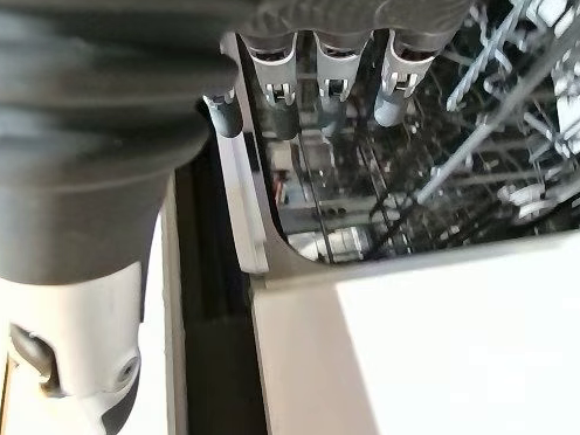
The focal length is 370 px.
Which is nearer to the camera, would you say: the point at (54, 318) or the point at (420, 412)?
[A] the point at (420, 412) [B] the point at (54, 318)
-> B
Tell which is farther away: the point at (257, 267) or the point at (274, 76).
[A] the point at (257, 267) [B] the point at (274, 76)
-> A
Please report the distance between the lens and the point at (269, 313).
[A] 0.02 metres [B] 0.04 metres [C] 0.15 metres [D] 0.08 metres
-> C
